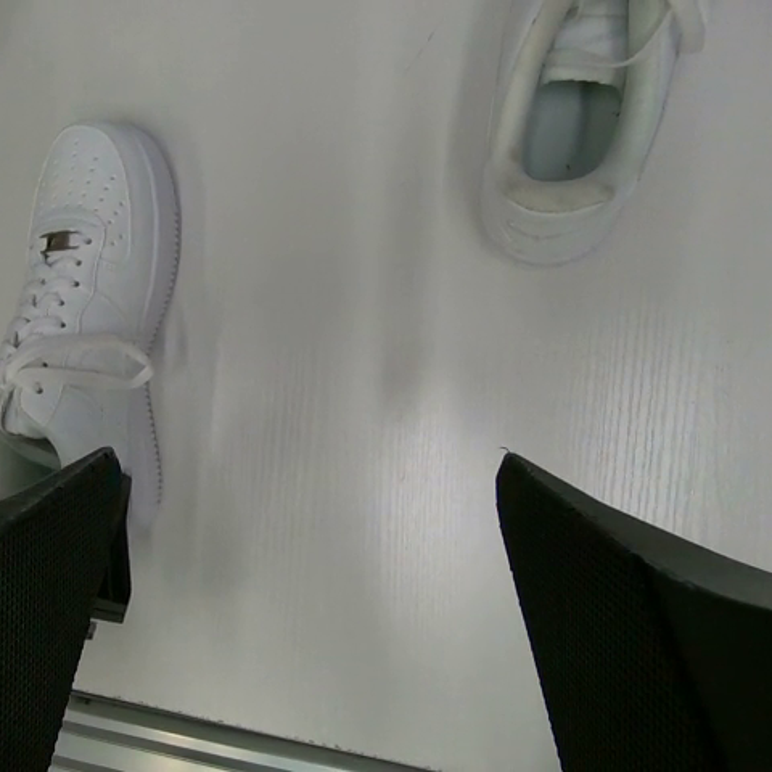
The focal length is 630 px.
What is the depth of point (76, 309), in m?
0.349
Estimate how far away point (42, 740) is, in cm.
10.7
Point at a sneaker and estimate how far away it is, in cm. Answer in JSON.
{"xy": [584, 76], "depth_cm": 28.3}
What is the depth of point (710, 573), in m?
0.079
